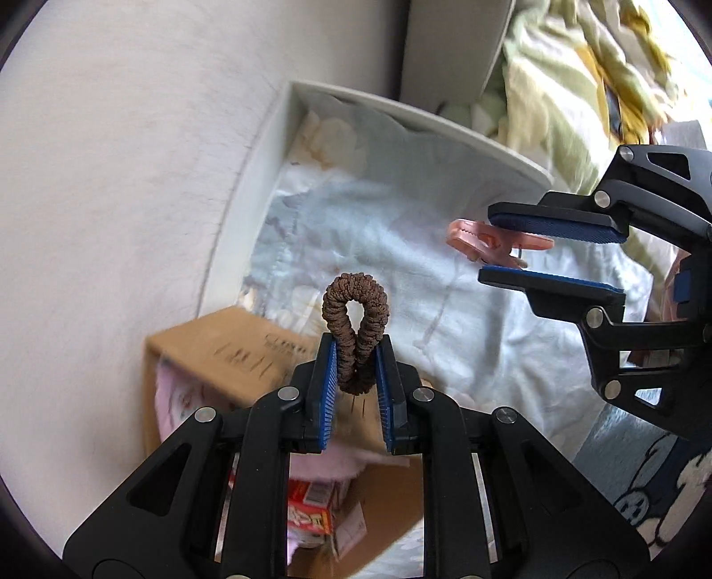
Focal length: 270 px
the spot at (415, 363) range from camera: 9 inches
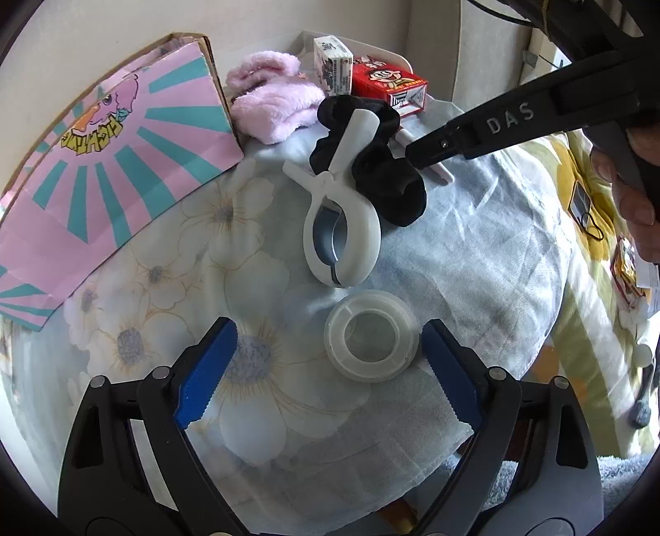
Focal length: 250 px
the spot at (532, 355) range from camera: 4 inches
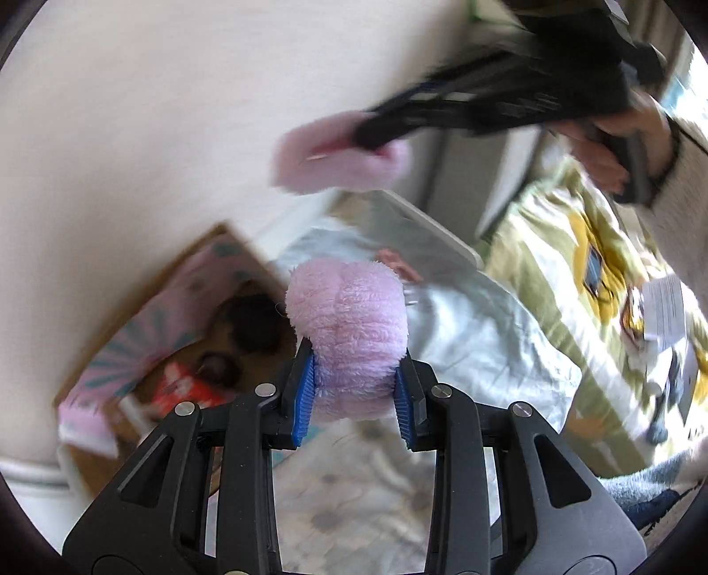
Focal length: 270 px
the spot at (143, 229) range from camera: 7 inches
